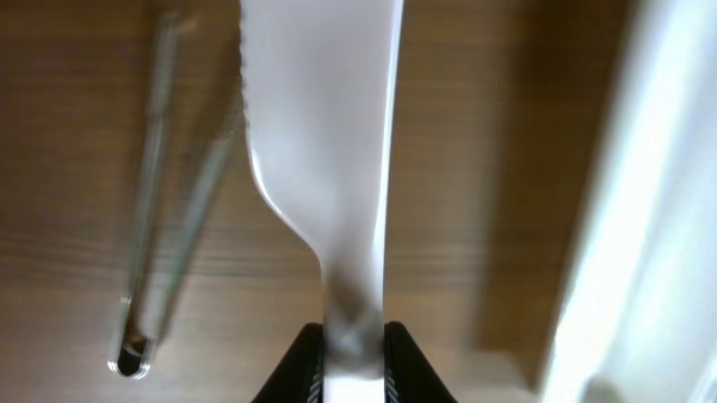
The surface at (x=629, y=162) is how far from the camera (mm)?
214 mm.
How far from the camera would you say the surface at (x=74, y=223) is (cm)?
23 cm.
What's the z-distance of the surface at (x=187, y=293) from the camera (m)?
0.25 m.
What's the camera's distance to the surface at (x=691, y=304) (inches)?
9 in.
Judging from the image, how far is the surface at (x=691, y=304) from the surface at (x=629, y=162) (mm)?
94 mm.
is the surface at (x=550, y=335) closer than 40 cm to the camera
Yes.
